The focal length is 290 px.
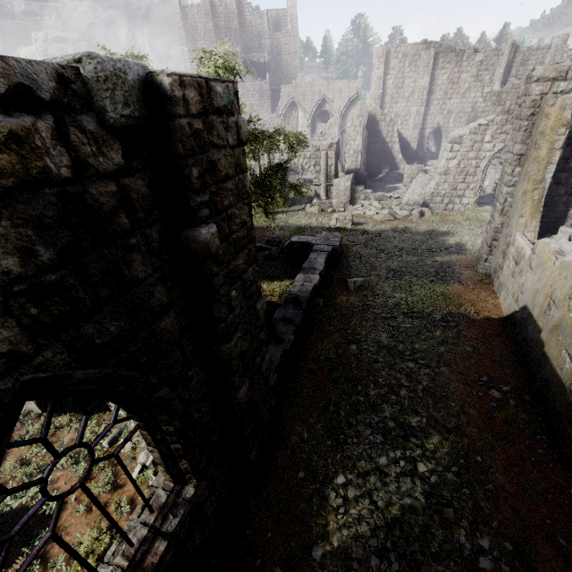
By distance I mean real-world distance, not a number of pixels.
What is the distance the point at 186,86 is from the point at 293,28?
61.6 metres

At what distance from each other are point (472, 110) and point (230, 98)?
4013 centimetres

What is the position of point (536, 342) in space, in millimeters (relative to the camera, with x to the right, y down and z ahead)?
(6485, 1468, 7398)

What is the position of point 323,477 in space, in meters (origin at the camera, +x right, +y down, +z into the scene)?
(0.75, 3.80, 5.66)

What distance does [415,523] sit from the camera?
4.95 metres

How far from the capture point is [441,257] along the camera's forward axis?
14109 mm

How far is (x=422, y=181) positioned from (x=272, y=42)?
149ft

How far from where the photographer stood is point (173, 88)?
248 centimetres

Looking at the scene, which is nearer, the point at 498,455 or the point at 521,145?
the point at 498,455

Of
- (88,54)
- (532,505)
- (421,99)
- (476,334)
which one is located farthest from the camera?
(421,99)

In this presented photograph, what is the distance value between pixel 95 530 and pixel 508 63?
2130 inches

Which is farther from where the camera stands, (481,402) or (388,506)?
(481,402)

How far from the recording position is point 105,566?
136 inches

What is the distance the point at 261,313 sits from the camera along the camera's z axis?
15.9ft

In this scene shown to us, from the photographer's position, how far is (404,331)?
31.0 ft

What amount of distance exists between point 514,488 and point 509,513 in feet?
1.64

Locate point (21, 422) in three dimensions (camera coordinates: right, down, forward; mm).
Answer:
(-6601, 3407, 7148)

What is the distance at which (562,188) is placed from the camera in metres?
10.4

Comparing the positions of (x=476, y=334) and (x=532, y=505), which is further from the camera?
(x=476, y=334)

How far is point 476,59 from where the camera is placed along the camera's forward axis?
29969 mm

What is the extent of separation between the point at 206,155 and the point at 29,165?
1.57 metres

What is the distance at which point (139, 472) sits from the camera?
5879 millimetres

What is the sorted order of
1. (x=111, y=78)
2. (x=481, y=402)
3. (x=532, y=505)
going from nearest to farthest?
(x=111, y=78)
(x=532, y=505)
(x=481, y=402)
